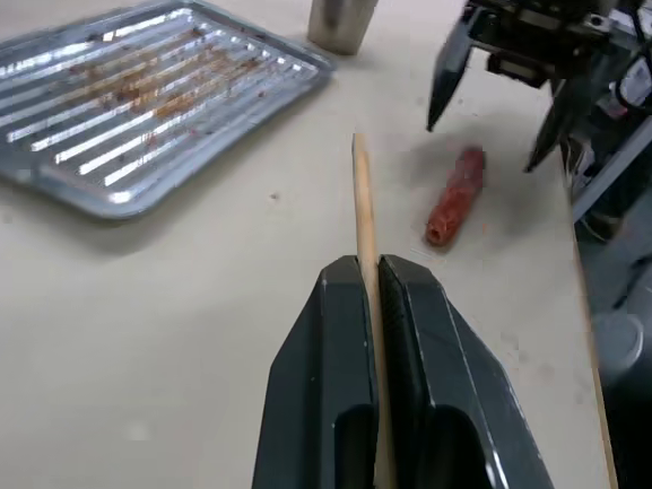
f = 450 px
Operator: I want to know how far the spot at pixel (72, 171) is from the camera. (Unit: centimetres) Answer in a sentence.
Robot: The spot at pixel (72, 171) is at a depth of 18.3 cm.
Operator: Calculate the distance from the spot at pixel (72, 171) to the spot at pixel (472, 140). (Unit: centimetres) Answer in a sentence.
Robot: distance from the spot at pixel (72, 171) to the spot at pixel (472, 140) is roughly 24.1 cm
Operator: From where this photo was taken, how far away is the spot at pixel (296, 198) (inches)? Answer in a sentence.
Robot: Along the camera's viewing axis, the spot at pixel (296, 198) is 8.2 in out.
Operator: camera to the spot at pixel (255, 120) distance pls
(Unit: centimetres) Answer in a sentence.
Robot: The distance between the lens and the spot at pixel (255, 120) is 23.8 cm.
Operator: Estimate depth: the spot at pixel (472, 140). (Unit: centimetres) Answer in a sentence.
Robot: The range from the camera to the spot at pixel (472, 140) is 30.3 cm.
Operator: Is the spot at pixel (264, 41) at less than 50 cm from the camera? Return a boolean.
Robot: True
